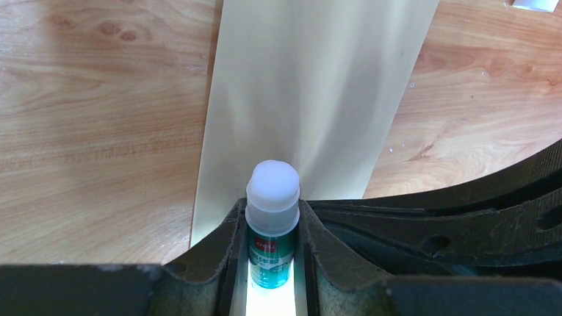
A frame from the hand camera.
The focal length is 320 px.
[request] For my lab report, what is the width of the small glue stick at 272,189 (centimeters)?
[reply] 1.7 centimeters
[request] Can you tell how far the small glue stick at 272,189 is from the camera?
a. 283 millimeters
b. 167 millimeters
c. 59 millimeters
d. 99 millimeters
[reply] d
